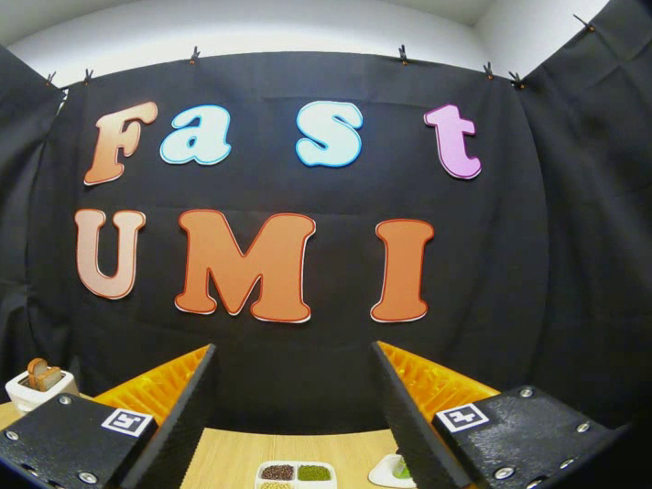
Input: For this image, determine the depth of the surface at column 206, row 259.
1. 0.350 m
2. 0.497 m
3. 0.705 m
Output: 3.
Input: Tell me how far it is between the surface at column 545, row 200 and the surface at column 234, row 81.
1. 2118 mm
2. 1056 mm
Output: 2.
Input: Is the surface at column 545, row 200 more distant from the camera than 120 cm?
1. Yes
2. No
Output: 2.
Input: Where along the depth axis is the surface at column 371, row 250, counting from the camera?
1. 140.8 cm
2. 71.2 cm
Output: 2.
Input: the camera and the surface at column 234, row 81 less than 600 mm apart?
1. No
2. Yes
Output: 1.
